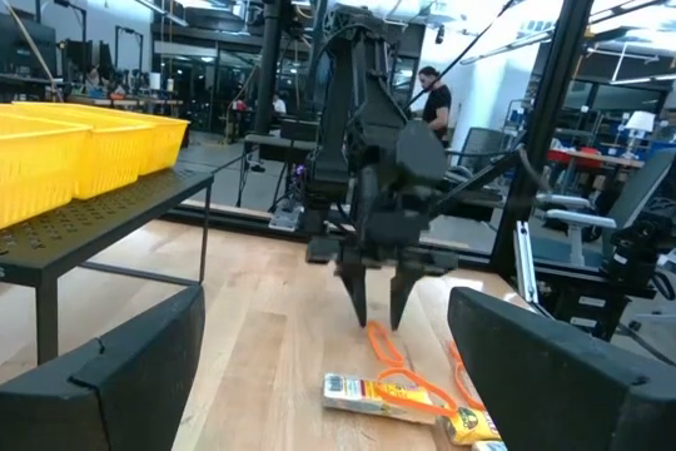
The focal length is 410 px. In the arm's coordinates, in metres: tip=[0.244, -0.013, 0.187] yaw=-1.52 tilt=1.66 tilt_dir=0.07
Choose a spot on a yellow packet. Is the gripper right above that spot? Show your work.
Yellow packet: pixel (470, 426)
Where the gripper would land: below the image
Gap right in the image: about 0.160 m
Gap up in the image: about 0.176 m
Image right, in the arm's axes = (cos(yaw), sin(yaw)) = (cos(-1.52), sin(-1.52)) = (0.051, -0.999)
Image up, in the arm's axes = (-sin(yaw), cos(yaw)) = (0.999, 0.051)
Move = gap right * image right + gap up * image up = 0.160 * (0.051, -0.999) + 0.176 * (0.999, 0.051) = (0.184, -0.151) m
Goal = tip + move = (0.244, -0.013) + (0.184, -0.151) = (0.428, -0.164) m
Distance to move = sqrt(0.184^2 + (-0.151)^2) = 0.238 m
Lined up (within 0.02 m)? 0.238 >= 0.02, so no
